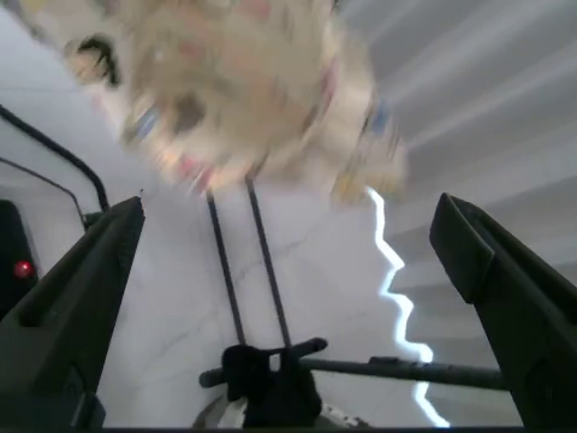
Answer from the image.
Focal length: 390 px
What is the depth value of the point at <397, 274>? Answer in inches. 55.5
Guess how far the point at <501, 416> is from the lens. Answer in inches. 46.5
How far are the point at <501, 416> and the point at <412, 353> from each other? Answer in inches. 11.9
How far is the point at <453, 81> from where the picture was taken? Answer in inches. 46.4
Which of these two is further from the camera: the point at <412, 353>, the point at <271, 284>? point at <412, 353>
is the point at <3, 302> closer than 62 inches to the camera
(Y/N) Y
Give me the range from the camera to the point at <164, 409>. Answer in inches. 36.5
